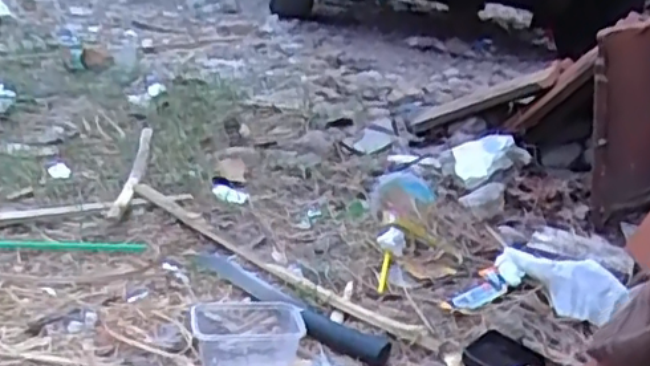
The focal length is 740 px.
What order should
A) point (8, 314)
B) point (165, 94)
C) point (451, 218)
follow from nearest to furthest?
point (8, 314), point (451, 218), point (165, 94)

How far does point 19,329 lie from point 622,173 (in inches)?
36.05

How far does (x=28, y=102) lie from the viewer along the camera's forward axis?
146.0 cm

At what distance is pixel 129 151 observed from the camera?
1.269 m

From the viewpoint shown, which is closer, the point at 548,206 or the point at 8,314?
the point at 8,314

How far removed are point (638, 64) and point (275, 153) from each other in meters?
0.595

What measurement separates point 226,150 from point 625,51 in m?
0.646

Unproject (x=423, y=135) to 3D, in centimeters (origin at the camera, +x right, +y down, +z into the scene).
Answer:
(19.1, -9.1, 142.9)

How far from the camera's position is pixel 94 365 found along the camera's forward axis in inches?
26.18

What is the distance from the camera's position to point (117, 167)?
1166 millimetres

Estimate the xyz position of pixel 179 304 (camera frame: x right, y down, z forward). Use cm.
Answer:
(-15.5, 13.0, 78.3)

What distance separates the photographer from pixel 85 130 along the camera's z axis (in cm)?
131.2

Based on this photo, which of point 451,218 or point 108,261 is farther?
point 451,218

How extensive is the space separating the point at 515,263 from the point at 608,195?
32.1cm

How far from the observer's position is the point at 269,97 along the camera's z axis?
1628mm

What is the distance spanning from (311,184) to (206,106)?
42.1 centimetres

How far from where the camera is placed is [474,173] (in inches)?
48.78

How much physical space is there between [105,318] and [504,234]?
61.4 centimetres

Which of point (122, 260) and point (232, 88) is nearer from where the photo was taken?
point (122, 260)

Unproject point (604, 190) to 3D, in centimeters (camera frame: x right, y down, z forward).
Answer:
(44.2, 1.2, 117.4)

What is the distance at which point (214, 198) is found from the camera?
104.4 cm

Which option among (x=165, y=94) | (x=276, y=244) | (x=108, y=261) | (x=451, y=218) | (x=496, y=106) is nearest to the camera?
(x=108, y=261)

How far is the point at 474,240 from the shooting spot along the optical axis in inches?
41.71
